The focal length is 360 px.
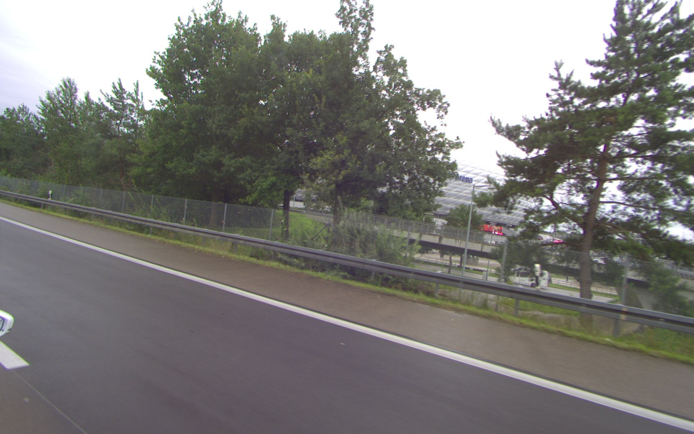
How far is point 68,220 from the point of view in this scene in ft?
63.8

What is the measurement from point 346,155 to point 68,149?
26742 mm

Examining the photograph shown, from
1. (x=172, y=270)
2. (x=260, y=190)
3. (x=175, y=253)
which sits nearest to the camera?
(x=172, y=270)

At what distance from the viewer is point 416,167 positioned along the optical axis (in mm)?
13378

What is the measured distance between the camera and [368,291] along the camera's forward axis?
31.6 ft

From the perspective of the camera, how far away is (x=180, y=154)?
69.0ft

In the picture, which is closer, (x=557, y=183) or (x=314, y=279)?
(x=314, y=279)

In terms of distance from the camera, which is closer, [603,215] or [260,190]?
[603,215]

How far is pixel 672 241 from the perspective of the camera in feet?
35.2

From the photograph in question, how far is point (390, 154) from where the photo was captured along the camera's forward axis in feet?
47.4

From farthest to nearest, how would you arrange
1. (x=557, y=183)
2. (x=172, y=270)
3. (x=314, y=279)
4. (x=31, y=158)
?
1. (x=31, y=158)
2. (x=557, y=183)
3. (x=314, y=279)
4. (x=172, y=270)

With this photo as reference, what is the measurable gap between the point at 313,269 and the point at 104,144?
23886 mm

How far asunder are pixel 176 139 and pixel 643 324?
20938 mm

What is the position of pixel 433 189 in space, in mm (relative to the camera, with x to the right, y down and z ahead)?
(3448, -1445, 14493)

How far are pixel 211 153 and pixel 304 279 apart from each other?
10.9 metres

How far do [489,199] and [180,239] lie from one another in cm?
1363

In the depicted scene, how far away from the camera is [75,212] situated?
21.0 meters

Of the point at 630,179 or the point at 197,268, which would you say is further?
the point at 630,179

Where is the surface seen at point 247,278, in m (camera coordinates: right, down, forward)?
(-2.55, 1.26, 9.01)

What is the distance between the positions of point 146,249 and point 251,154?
29.0 feet

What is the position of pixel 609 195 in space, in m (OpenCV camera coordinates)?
(8.94, -1.04, 12.22)

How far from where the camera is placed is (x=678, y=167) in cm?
1008

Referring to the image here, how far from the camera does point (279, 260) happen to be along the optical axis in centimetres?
1283
